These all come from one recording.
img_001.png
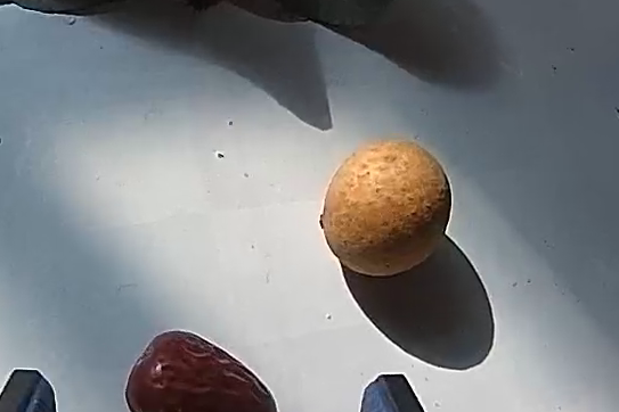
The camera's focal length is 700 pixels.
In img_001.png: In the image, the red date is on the left.
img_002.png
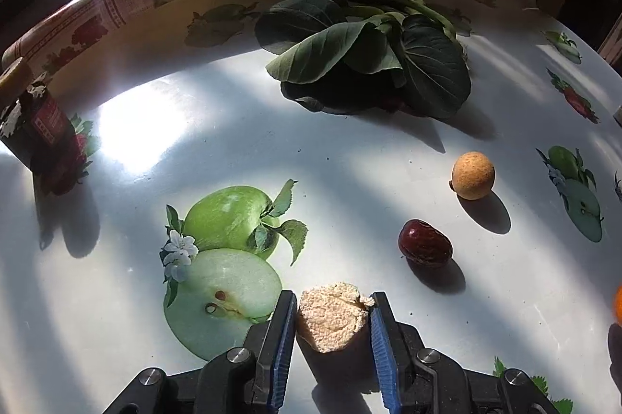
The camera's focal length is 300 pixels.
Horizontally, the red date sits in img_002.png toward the right.
